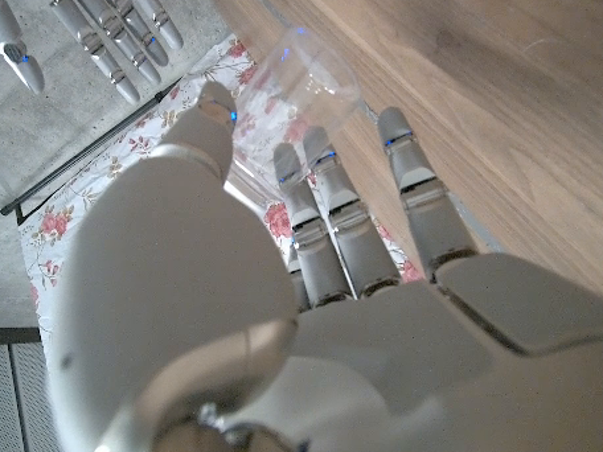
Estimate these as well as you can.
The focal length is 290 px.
Prompt: the camera and pixel <204, 75> less than 1200 millimetres apart?
Response: Yes

Prompt: Is it pixel <0, 168> or pixel <591, 284> that's closer to the camera?
Response: pixel <591, 284>

Prompt: camera to pixel <27, 424> distance pls
In millimetres, please.
Response: 1085

Prompt: Please report the distance between the lens and pixel <392, 103>. In millimetres, please.
Response: 292

